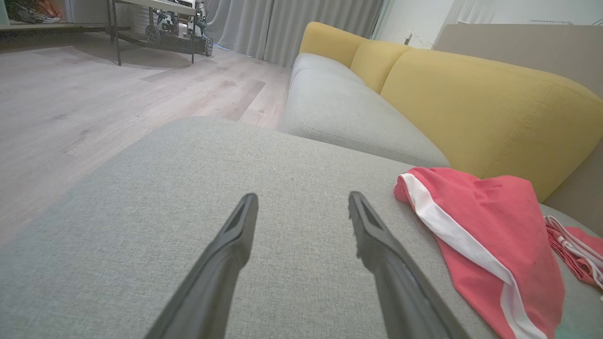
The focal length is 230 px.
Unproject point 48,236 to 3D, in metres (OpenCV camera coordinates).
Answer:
(-0.220, 0.064, 0.189)

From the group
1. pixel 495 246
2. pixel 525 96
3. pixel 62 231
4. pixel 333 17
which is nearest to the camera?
pixel 62 231

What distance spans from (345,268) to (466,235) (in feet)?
0.47

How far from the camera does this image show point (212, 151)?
0.35m

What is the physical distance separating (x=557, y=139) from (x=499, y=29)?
33.58 inches

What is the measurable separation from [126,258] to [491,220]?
36.8cm

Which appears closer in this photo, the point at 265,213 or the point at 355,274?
the point at 355,274

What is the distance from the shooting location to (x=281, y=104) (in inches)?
71.03

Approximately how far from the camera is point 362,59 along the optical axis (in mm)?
2175

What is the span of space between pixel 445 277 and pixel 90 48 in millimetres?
2441

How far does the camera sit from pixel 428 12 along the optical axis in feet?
5.91

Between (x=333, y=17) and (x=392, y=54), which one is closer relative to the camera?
(x=392, y=54)

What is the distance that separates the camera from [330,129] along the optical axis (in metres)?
0.67

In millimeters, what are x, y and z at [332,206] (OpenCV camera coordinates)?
(41, 56, 298)

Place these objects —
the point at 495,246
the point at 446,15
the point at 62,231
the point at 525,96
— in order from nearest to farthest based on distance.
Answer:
the point at 62,231 → the point at 495,246 → the point at 525,96 → the point at 446,15

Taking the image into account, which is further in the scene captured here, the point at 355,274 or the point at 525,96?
the point at 525,96

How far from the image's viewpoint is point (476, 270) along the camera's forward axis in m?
0.24

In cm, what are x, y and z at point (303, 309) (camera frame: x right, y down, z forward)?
(0.2, 12.0, 18.9)

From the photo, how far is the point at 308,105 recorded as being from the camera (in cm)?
78.3

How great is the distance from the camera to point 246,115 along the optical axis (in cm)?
143.4

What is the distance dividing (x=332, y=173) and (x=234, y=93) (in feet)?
4.99

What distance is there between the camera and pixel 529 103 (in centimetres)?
60.4

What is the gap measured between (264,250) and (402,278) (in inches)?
6.99
